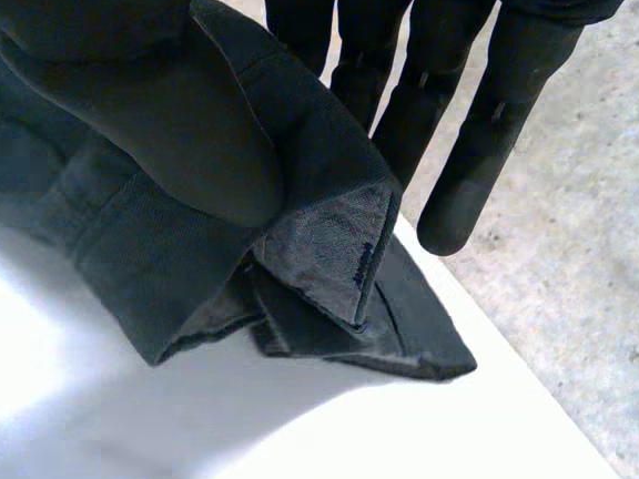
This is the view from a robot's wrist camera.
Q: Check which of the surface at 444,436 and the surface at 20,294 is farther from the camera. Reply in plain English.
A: Of the surface at 444,436 and the surface at 20,294, the more remote from the camera is the surface at 444,436.
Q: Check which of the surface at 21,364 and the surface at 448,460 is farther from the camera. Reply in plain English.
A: Of the surface at 21,364 and the surface at 448,460, the more remote from the camera is the surface at 448,460.
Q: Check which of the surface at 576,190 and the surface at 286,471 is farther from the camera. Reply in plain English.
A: Of the surface at 576,190 and the surface at 286,471, the more remote from the camera is the surface at 576,190.
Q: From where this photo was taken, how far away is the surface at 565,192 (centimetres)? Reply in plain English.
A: Along the camera's viewing axis, the surface at 565,192 is 53.0 cm out.
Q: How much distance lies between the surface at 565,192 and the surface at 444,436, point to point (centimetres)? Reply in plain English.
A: As the crow flies, the surface at 565,192 to the surface at 444,436 is 36.2 cm.
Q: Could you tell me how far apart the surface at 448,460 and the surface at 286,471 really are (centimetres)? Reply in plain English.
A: The segment joining the surface at 448,460 and the surface at 286,471 has a length of 14.5 cm.
